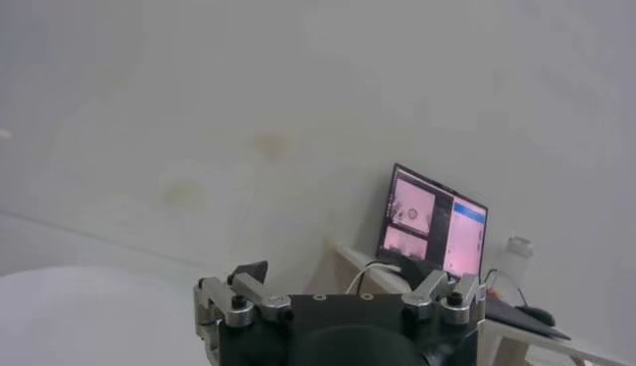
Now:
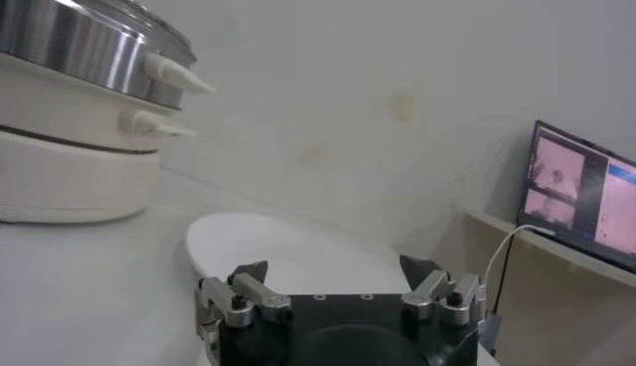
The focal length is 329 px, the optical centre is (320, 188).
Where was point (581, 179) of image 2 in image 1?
[433, 216]
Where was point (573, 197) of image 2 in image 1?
[426, 232]
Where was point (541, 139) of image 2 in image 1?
[398, 181]
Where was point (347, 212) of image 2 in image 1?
[216, 250]
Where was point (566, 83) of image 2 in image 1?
[421, 131]
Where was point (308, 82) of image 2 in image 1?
[173, 118]
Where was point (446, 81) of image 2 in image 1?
[315, 123]
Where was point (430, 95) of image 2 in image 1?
[301, 137]
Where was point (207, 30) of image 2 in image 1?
[51, 55]
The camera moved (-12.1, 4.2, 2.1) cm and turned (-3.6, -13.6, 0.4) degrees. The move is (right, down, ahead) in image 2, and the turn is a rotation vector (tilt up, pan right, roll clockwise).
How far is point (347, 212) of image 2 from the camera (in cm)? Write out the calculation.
Match in image 1: (216, 250)
Lens distortion: small
Without the rotation = (216, 250) rotated by (3.6, 13.6, -0.4) degrees = (298, 227)
Shift in x = 298 - 347 = -49 px
Pixels from centre = 298 - 320 = -22 px
Depth = (focal length · move right - pixels from centre · move ahead) / shift = (329 · (-12.1) - (-22) · 2.1) / (-49) = (-3980.9 - (-46.2)) / (-49) = -3934.7 / (-49) = 80.3 cm
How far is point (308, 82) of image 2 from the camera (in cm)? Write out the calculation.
Match in image 1: (173, 118)
Lens distortion: small
Without the rotation = (173, 118) rotated by (3.6, 13.6, -0.4) degrees = (257, 103)
Shift in x = 257 - 308 = -51 px
Pixels from centre = 257 - 320 = -63 px
Depth = (focal length · move right - pixels from centre · move ahead) / shift = (329 · (-12.1) - (-63) · 2.1) / (-51) = (-3980.9 - (-132.3)) / (-51) = -3848.6 / (-51) = 75.5 cm
